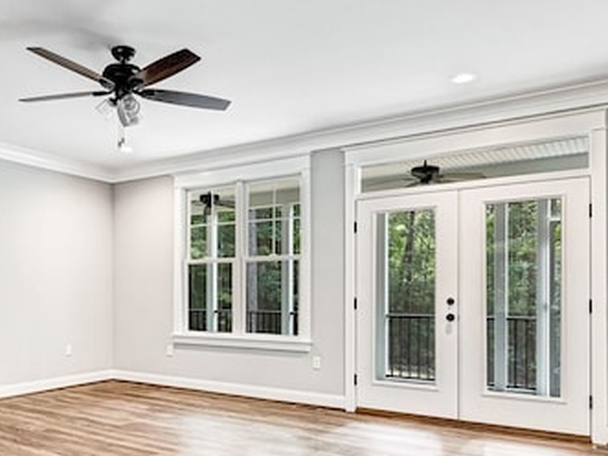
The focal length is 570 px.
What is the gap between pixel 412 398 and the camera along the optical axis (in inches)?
210

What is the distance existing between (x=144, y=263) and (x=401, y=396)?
11.2 feet

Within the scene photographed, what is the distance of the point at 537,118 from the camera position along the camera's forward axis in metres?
5.16

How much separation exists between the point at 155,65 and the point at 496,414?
12.8ft

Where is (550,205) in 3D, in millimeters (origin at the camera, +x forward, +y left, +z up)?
(5104, -1920, 153)

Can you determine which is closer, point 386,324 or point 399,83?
point 399,83

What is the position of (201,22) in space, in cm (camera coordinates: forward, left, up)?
(339, 62, 118)

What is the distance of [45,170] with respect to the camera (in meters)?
6.22

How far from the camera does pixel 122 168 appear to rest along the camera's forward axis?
6989mm

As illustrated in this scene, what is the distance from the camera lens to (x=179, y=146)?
242 inches

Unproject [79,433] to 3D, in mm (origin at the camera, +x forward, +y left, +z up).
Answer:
(4208, 1794, -1648)

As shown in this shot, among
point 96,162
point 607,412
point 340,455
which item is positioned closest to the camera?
point 340,455

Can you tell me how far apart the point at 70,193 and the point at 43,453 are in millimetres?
3677

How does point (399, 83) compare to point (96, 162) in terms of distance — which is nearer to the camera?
point (399, 83)

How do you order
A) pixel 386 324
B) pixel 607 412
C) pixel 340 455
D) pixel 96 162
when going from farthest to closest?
pixel 96 162 > pixel 386 324 > pixel 607 412 > pixel 340 455

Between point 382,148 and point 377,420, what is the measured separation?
2.51 m

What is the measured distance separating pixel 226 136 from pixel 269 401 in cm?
278

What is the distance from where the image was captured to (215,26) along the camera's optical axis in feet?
11.4

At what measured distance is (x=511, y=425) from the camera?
4.97 meters

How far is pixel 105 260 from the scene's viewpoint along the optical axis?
6969 mm

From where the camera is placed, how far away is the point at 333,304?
5764mm

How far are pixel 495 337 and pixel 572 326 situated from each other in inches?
22.0

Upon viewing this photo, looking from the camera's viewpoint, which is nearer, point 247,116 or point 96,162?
point 247,116
